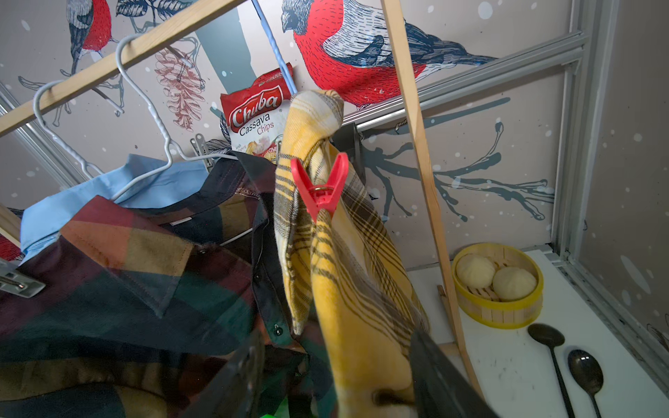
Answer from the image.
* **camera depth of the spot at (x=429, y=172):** 10.5 in
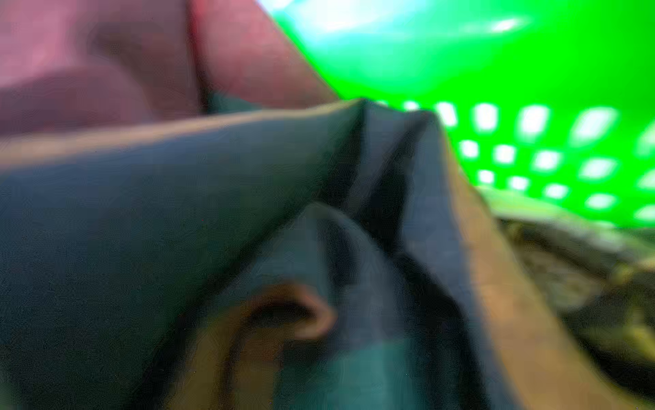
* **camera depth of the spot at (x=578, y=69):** 3.0 in
